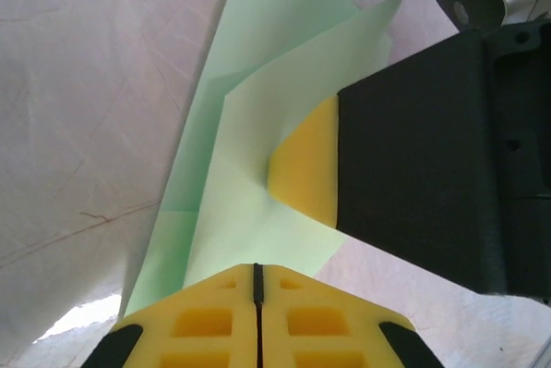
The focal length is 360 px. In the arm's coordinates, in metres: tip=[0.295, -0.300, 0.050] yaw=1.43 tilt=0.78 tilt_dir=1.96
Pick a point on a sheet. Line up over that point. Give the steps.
Sheet: at (242, 202)
Going straight down, the gripper lands at: (195, 251)
Gap right in the picture ≈ 0.018 m
Gap up in the picture ≈ 0.014 m
Picture right, in the arm's axes = (cos(yaw), sin(yaw)) = (cos(1.43), sin(1.43)) = (0.140, 0.990)
Picture up, in the arm's axes = (-sin(yaw), cos(yaw)) = (-0.990, 0.140)
Move = gap right × picture right + gap up × picture up = 0.018 × (0.140, 0.990) + 0.014 × (-0.990, 0.140) = (-0.011, 0.020) m
Goal = tip + move = (0.295, -0.300) + (-0.011, 0.020) = (0.284, -0.280) m
Distance to move = √((-0.011)² + 0.020²) = 0.023 m
Lined up to begin with (within 0.02 m)? 0.023 ≥ 0.02, so no
